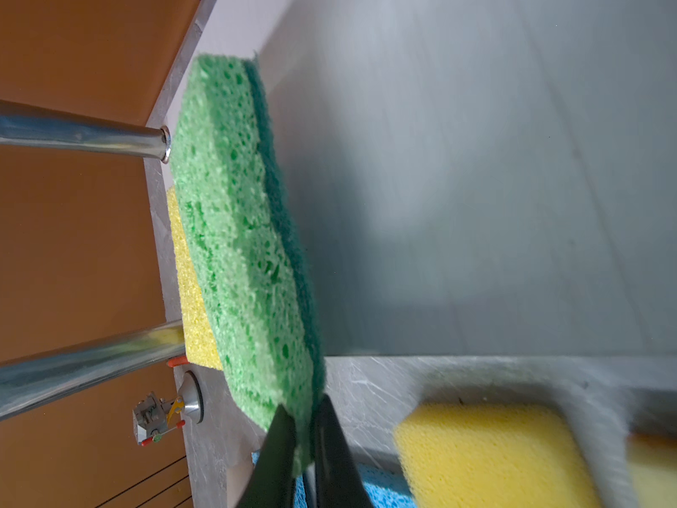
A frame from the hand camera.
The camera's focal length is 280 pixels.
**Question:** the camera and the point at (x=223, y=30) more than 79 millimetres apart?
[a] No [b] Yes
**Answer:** [b] Yes

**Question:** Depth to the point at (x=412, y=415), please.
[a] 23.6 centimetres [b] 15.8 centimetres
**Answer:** [b] 15.8 centimetres

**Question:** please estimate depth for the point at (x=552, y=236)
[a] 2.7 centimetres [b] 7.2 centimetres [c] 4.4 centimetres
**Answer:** [b] 7.2 centimetres

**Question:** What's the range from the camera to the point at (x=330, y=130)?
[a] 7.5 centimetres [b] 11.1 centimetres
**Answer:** [b] 11.1 centimetres

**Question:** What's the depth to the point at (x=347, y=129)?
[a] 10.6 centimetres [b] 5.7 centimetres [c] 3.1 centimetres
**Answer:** [a] 10.6 centimetres

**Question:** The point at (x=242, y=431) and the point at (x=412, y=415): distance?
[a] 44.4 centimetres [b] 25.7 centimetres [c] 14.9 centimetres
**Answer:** [b] 25.7 centimetres

